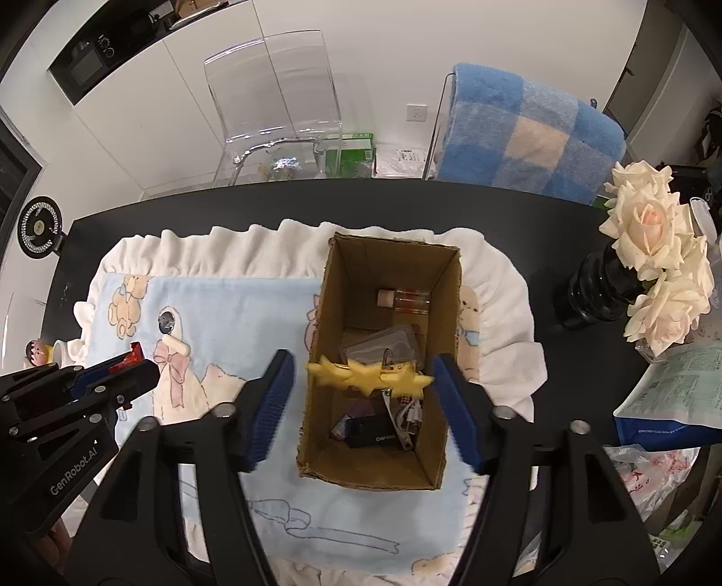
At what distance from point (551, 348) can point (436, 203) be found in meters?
0.278

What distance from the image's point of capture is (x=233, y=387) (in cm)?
32.6

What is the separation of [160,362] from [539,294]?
58.7 cm

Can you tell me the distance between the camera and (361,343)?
0.319 m

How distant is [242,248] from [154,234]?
24.7 centimetres

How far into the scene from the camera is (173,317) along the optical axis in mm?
368

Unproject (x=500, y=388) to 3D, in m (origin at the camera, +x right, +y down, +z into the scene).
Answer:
(0.165, 0.125, 0.288)

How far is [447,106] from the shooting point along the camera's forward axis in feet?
1.470

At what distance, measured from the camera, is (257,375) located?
331mm

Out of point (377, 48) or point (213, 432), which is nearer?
point (213, 432)

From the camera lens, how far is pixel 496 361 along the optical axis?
0.302 meters

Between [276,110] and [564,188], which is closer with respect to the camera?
[564,188]

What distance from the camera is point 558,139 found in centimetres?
41.7

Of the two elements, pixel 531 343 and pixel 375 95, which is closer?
pixel 531 343

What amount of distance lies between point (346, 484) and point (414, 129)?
4.303 feet

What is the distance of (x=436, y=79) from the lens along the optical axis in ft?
2.785

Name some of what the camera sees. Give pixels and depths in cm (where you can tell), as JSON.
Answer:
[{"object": "yellow three-star clip", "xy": [370, 381], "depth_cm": 10.8}, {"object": "clear pouch", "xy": [379, 345]}, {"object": "clear chair", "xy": [275, 99]}, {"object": "box", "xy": [328, 329]}, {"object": "blue checked towel", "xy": [528, 131], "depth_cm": 43.3}, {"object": "small bottle", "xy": [406, 300], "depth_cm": 32.4}]

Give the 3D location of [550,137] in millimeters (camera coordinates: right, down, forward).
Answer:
(393, -310, 422)
